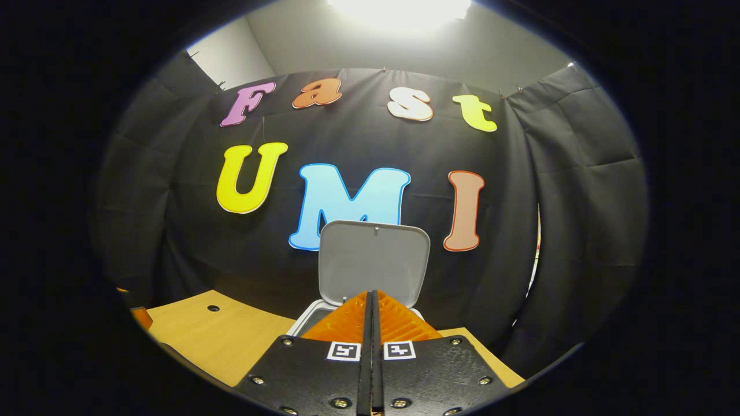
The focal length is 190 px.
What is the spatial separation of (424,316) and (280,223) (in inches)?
24.49

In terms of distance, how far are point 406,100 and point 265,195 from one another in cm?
67.2

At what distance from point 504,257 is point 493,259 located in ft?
0.172

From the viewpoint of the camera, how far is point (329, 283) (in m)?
0.313

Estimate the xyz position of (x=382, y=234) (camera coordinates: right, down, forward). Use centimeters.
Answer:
(1.6, 3.9, 30.4)

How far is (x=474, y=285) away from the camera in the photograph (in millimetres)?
567

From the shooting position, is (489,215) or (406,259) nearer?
(406,259)

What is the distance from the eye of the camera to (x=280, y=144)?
0.553 meters

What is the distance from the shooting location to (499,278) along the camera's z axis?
21.56 inches

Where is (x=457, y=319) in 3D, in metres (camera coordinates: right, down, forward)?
(0.341, 0.485, 0.572)

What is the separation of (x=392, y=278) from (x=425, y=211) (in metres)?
0.297

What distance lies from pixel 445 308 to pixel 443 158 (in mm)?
620

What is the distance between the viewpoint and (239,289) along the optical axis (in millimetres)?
527

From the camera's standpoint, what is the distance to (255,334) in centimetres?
36.7

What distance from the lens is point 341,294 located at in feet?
1.033

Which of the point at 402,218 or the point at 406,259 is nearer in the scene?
the point at 406,259

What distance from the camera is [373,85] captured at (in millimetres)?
624

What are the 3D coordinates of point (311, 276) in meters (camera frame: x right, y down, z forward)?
(-0.191, 0.221, 0.518)

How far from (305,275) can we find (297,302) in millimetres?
134

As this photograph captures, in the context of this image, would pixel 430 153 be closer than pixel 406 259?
No

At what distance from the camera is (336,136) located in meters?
0.566
